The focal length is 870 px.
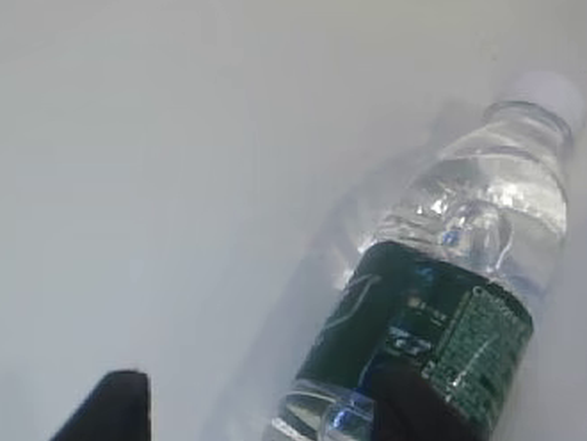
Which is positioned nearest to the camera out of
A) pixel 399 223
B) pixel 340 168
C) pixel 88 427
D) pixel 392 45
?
pixel 88 427

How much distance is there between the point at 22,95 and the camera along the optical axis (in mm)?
368

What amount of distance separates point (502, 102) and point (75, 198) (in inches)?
6.63

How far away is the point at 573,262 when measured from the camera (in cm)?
33.6

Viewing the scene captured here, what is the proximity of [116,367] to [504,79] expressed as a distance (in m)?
0.20

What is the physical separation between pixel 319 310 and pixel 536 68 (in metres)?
0.15

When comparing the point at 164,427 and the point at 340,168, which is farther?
the point at 340,168

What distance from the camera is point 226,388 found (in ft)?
1.02

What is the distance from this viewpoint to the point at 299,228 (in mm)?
340

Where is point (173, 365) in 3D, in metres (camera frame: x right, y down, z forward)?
(-0.043, 0.052, 0.314)

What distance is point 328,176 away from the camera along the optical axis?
13.84 inches

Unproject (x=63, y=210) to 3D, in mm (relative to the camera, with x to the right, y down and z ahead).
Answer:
(-91, -4, 342)

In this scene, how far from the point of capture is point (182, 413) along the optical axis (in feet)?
1.00

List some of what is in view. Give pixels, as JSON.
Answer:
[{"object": "clear plastic water bottle", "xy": [442, 301]}]

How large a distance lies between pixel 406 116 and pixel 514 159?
0.232ft

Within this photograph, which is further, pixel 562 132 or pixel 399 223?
pixel 562 132

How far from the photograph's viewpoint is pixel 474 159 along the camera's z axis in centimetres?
30.6

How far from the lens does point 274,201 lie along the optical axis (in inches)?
13.60
